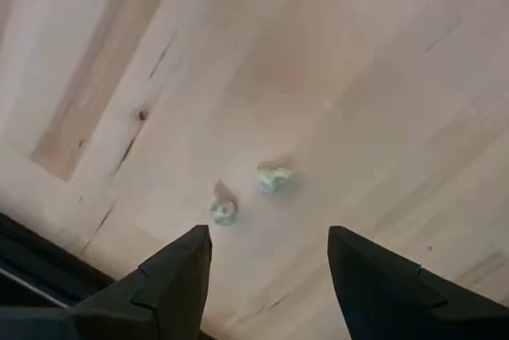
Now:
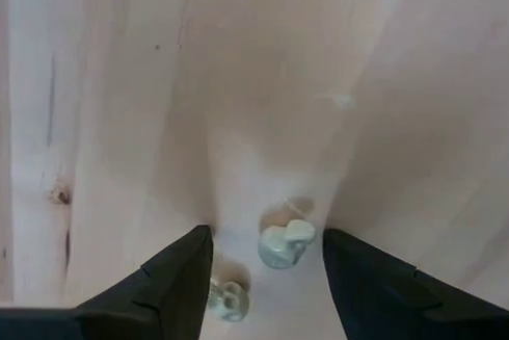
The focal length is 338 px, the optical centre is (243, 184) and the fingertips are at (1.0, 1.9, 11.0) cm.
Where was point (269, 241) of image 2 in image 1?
[262, 176]
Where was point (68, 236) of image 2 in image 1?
[132, 140]
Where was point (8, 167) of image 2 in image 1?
[115, 87]
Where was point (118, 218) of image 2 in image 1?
[172, 139]
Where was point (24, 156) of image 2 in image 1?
[130, 80]
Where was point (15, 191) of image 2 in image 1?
[111, 103]
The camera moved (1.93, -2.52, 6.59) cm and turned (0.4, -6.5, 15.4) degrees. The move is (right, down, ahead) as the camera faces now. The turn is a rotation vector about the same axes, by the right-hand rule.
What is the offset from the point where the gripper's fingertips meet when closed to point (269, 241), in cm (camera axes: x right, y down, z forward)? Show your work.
In image 1: (262, 176)
Lens distortion: small
Corrected for the turn = (262, 176) rotated by (-0.4, 6.5, -15.4) degrees = (298, 168)
Shift in y = 168 - 241 = -73 px
Pixels from centre = 168 - 184 = -16 px
Depth = (focal length · move down - pixels from centre · move ahead) / shift = (338 · (-2.52) - (-16) · 6.59) / (-73) = (-851.76 - (-105.44)) / (-73) = -746.32 / (-73) = 10.2 cm
Right of the camera = (x - centre x) · depth / focal length = (269 - 243) · 10.2 / 338 = 0.8 cm
Down from the camera = (y - centre y) · depth / focal length = (241 - 184) · 10.2 / 338 = 1.7 cm
From the fingertips = (right, down, depth) - fingertips = (0.8, 1.7, 10.2) - (1.0, 1.9, 11.0) = (-0.2, -0.2, -0.8) cm
Between the fingers? yes
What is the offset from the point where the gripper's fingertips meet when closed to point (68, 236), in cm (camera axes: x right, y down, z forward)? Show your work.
In image 1: (132, 140)
Lens distortion: small
Corrected for the turn = (132, 140) rotated by (-0.4, 6.5, -15.4) degrees = (166, 169)
Shift in x = 166 - 68 = 98 px
Pixels from centre = 166 - 243 = -77 px
Depth = (focal length · move right - pixels from centre · move ahead) / shift = (338 · 1.93 - (-77) · 6.59) / 98 = (652.34 - (-507.43)) / 98 = 1159.77 / 98 = 11.8 cm
Right of the camera = (x - centre x) · depth / focal length = (68 - 243) · 11.8 / 338 = -6.1 cm
Down from the camera = (y - centre y) · depth / focal length = (236 - 184) · 11.8 / 338 = 1.8 cm
From the fingertips = (right, down, depth) - fingertips = (-6.1, 1.8, 11.8) - (1.0, 1.9, 11.0) = (-7.1, -0.1, 0.8) cm
Between the fingers? no
